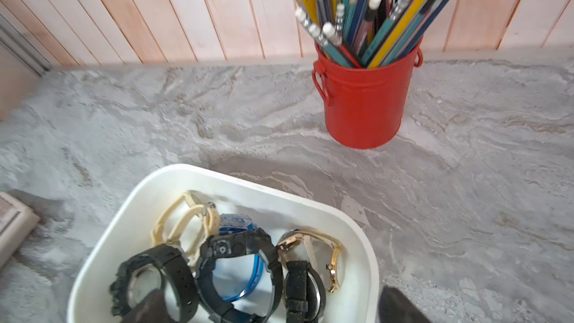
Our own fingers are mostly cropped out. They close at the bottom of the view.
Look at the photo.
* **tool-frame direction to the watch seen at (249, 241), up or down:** Down.
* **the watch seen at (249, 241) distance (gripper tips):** 13.3 centimeters.
